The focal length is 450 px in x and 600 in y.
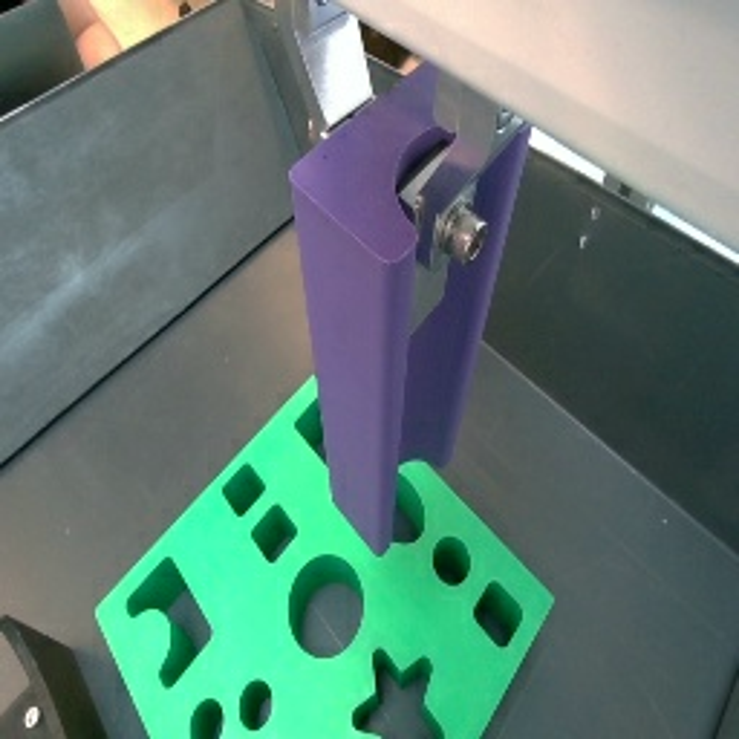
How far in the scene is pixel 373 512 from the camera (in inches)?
7.47

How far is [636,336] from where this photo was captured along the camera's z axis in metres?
0.35

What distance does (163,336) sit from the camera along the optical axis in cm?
49.5

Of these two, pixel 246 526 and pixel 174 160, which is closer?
pixel 246 526

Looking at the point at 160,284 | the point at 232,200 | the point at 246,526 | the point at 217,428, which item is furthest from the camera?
the point at 232,200

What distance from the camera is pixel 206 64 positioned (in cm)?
51.9

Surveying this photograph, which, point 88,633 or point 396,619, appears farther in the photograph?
point 88,633

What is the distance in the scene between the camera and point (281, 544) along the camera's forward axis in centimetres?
37.5

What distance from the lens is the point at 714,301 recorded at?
0.30 meters

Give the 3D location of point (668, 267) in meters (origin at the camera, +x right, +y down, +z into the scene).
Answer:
(0.219, -0.055, 0.318)

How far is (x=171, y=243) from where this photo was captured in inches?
19.69

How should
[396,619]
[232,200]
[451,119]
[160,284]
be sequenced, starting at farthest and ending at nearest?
[232,200] > [160,284] > [396,619] > [451,119]

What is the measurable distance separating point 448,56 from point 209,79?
20.79 inches

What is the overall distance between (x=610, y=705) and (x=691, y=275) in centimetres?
23.3

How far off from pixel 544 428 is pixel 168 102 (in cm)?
47.5

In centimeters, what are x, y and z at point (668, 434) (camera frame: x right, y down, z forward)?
(24.8, 3.9, 36.0)

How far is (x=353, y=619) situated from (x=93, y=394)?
1.056 ft

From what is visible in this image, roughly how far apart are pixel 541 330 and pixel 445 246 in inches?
12.99

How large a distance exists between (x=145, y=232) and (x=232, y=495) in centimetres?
26.0

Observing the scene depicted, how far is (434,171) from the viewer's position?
4.52 inches

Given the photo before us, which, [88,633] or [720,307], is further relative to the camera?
[88,633]

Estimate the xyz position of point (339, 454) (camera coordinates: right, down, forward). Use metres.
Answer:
(-0.009, 0.026, 0.184)

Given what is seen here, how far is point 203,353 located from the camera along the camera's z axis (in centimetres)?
48.1
